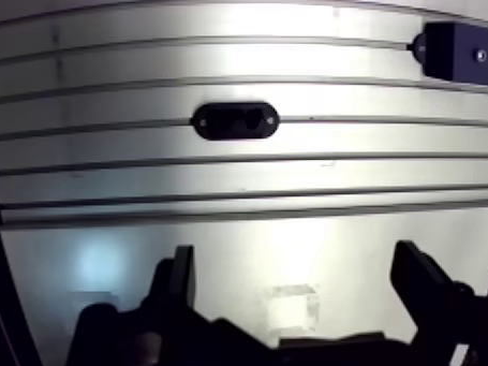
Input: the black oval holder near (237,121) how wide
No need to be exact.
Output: Looks like 5 centimeters.
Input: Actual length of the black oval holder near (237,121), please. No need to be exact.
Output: Maybe 11 centimeters.
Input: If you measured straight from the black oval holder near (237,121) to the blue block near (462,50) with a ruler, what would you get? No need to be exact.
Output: It's about 29 centimeters.
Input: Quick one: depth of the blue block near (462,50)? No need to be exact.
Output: About 41 centimeters.
